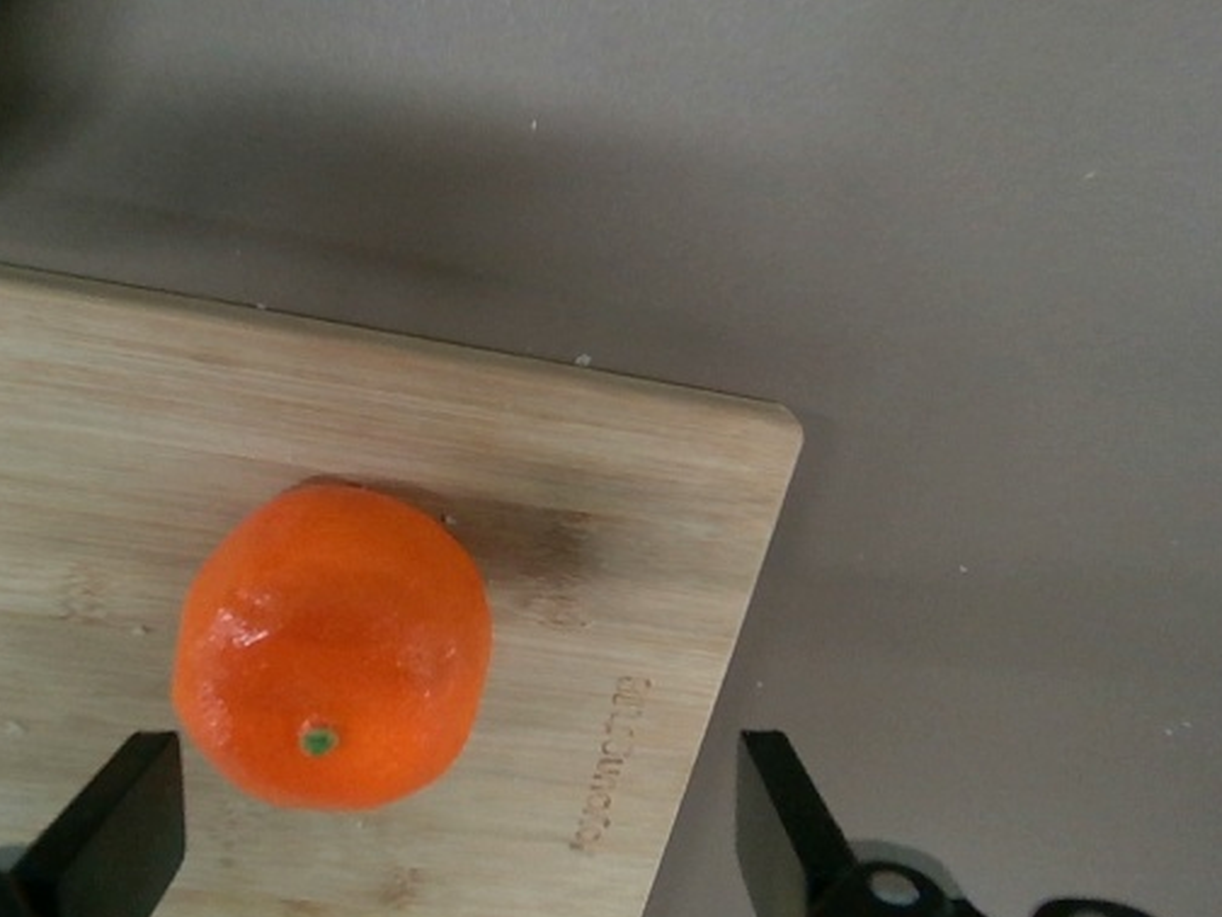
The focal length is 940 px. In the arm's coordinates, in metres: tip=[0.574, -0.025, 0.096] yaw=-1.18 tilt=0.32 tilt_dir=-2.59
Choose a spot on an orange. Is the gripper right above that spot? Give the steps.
Orange: pixel (333, 651)
Going straight down, the gripper lands at: (463, 590)
Gap right in the image ~ -0.026 m
Gap up in the image ~ -0.001 m
Image right, in the arm's axes = (cos(yaw), sin(yaw)) = (cos(-1.18), sin(-1.18)) = (0.381, -0.925)
Image up, in the arm's axes = (-sin(yaw), cos(yaw)) = (0.925, 0.381)
Move = gap right * image right + gap up * image up = -0.026 * (0.381, -0.925) + (-0.001) * (0.925, 0.381) = (-0.011, 0.024) m
New position = tip + move = (0.574, -0.025) + (-0.011, 0.024) = (0.563, -0.001) m
Length of the move = sqrt((-0.011)**2 + 0.024**2) = 0.026 m
Lined up (within 0.02 m)? 0.026 >= 0.02, so no
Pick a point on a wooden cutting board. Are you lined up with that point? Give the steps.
Wooden cutting board: pixel (73, 435)
Going straight down, the gripper lands at: (463, 590)
Gap right in the image ~ -0.096 m
Gap up in the image ~ 0.023 m
Image right, in the arm's axes = (cos(yaw), sin(yaw)) = (cos(-1.18), sin(-1.18)) = (0.381, -0.925)
Image up, in the arm's axes = (-sin(yaw), cos(yaw)) = (0.925, 0.381)
Move = gap right * image right + gap up * image up = -0.096 * (0.381, -0.925) + 0.023 * (0.925, 0.381) = (-0.015, 0.098) m
New position = tip + move = (0.574, -0.025) + (-0.015, 0.098) = (0.559, 0.073) m
Length of the move = sqrt((-0.015)**2 + 0.098**2) = 0.099 m
Lined up (within 0.02 m)? 0.099 >= 0.02, so no
